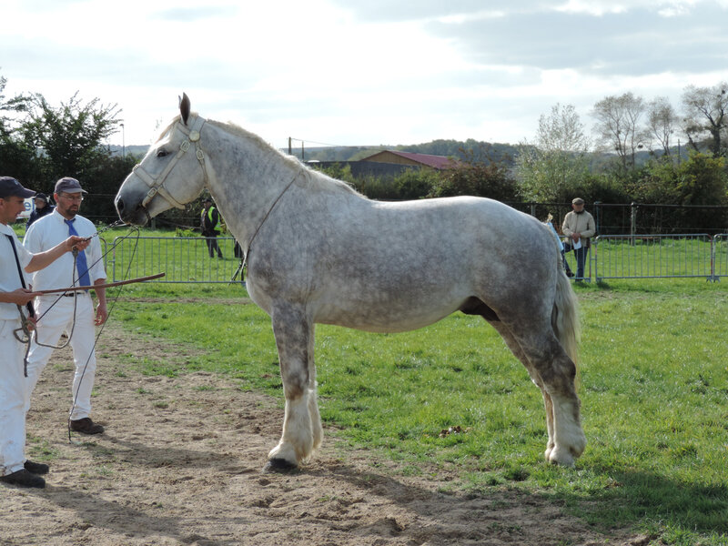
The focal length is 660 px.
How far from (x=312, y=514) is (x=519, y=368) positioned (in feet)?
14.7

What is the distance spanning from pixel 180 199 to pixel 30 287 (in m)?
1.31

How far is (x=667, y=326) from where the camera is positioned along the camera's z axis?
10.7 meters

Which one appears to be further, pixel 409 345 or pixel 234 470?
pixel 409 345

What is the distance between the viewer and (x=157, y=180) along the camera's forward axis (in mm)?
5199

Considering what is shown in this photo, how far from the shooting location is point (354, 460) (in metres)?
5.36

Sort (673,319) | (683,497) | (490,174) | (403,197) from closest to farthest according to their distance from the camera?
(683,497)
(673,319)
(490,174)
(403,197)

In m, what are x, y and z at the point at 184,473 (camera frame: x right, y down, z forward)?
(-1.38, 1.54, 5.05)

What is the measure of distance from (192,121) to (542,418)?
161 inches

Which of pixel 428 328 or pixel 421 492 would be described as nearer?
pixel 421 492

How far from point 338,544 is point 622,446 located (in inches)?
107

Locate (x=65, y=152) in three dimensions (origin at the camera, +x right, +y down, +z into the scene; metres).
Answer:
(-14.40, -5.83, 31.84)

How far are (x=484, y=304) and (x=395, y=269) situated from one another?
2.69ft

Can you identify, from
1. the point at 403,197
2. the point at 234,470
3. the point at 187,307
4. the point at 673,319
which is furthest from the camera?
the point at 403,197

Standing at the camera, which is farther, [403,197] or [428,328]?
[403,197]

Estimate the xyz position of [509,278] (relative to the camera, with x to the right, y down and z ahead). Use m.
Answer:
(1.09, 0.04, 4.93)

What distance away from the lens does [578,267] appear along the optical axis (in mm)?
16672

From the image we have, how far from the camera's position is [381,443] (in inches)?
225

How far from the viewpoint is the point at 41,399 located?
7184mm

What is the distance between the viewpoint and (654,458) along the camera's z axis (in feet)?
16.5

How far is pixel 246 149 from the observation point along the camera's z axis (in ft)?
17.6

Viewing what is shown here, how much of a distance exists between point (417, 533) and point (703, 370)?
208 inches

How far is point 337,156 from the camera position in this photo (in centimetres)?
7538
